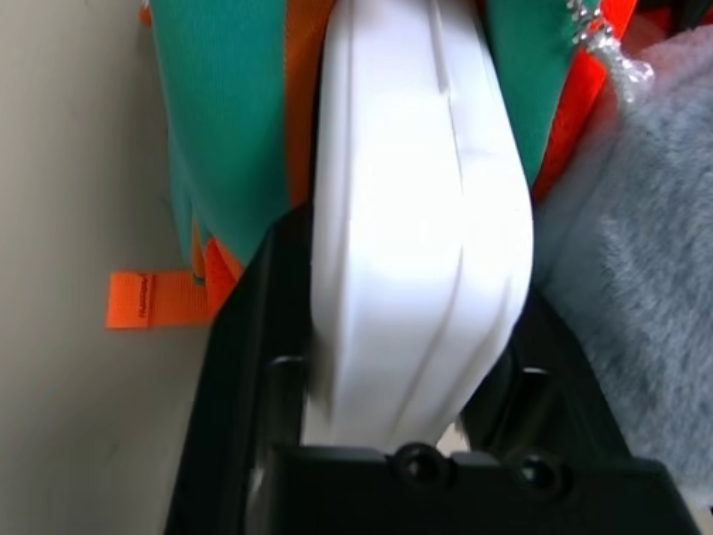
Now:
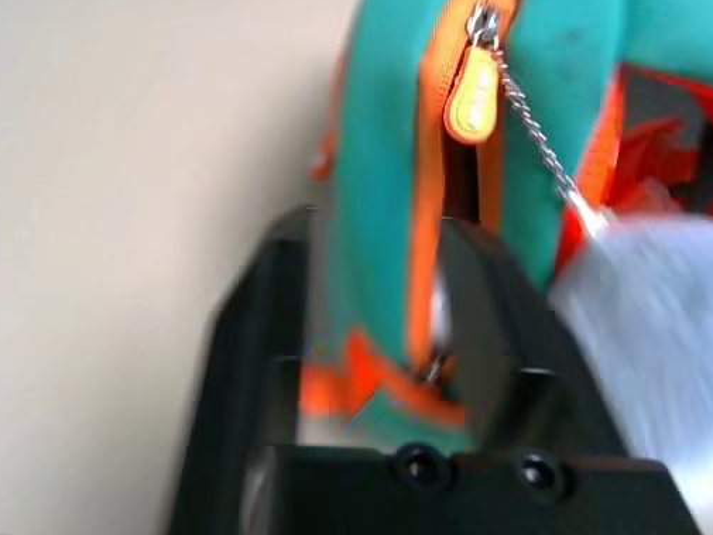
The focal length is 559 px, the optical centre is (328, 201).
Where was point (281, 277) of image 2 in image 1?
on the gripper
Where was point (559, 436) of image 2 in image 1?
on the gripper
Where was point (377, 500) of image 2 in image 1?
on the gripper
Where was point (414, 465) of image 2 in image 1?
on the gripper
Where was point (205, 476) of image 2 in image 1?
on the gripper
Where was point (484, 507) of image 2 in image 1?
on the gripper
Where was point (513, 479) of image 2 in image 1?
on the gripper
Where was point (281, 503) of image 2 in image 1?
on the gripper
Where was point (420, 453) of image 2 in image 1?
on the gripper
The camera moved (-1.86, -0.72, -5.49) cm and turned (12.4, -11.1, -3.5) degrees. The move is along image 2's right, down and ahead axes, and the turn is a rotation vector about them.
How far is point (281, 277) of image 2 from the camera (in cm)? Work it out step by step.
Same point in image 1: it moves with the camera, so can't triangulate
Estimated depth ≈ 10.0 cm
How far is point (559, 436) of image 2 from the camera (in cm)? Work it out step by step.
Same point in image 1: it moves with the camera, so can't triangulate
Estimated depth ≈ 8.0 cm
